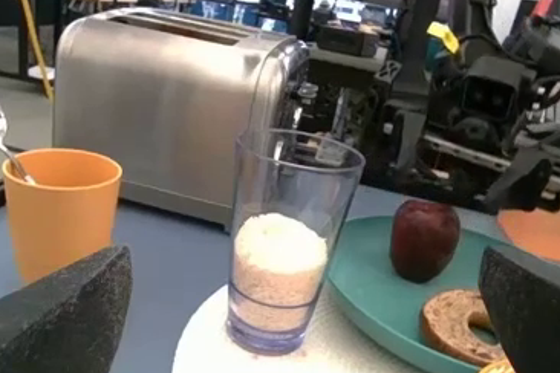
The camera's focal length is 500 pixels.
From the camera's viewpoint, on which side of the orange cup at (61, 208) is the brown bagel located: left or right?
right
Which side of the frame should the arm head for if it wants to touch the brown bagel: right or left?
right
